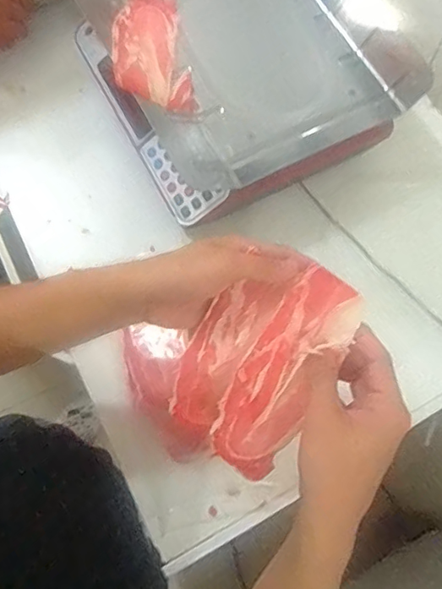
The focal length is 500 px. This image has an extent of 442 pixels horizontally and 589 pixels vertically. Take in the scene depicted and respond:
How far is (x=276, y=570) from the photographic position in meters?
0.417

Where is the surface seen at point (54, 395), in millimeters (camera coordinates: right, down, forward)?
(-506, 301, 1510)

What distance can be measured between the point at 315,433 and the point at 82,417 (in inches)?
47.84

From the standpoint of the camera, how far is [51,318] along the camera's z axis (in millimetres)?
409

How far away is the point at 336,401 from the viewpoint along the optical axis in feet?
1.322

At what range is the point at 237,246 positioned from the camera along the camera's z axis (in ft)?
1.353

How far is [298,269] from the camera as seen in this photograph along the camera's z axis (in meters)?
0.422

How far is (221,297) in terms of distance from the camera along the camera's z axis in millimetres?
431

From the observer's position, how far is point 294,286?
1.377 ft

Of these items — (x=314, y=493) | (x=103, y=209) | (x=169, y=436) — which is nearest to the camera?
(x=314, y=493)

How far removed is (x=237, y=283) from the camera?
42.9cm

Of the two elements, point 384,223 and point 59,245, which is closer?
point 59,245

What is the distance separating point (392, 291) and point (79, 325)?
1.485ft

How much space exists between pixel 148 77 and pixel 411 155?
1.333 ft

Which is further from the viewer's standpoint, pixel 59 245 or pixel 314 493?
pixel 59 245

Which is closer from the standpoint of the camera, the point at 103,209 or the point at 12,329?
the point at 12,329

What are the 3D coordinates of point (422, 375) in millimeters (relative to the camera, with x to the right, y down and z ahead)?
(252, 100, 656)

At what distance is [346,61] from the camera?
2.108 ft

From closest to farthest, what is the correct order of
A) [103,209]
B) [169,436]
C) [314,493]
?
[314,493]
[169,436]
[103,209]

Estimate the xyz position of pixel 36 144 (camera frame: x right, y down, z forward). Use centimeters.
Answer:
(-25.9, -21.0, 66.8)

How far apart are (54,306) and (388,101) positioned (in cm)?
48.6

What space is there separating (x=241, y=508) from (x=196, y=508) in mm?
50

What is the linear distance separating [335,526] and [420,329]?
0.370 m
